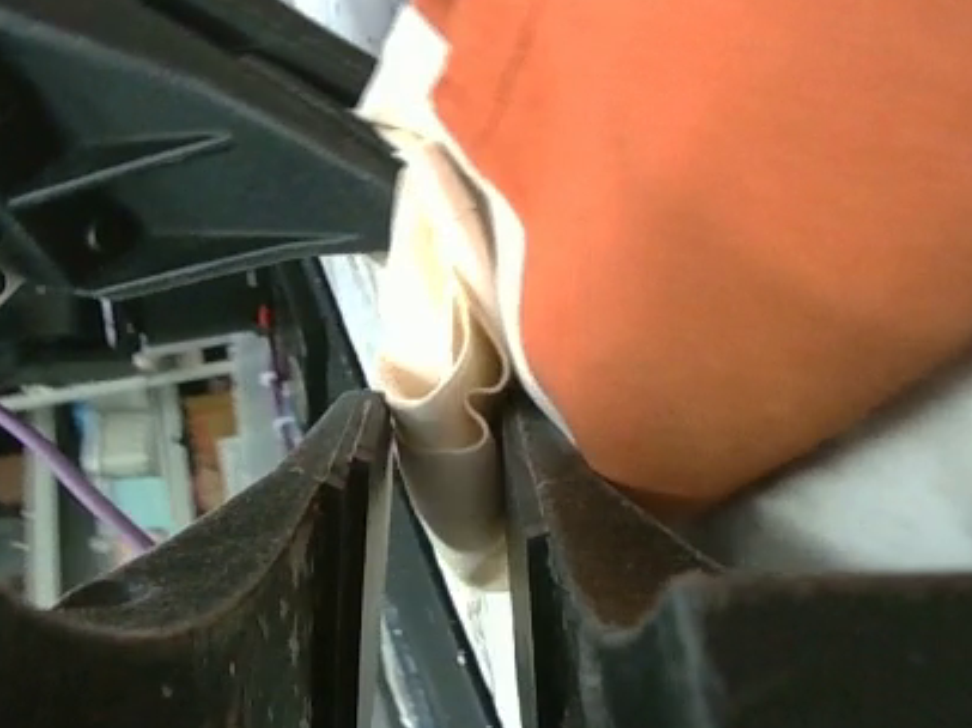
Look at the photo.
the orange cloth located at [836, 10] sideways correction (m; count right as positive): 0.030
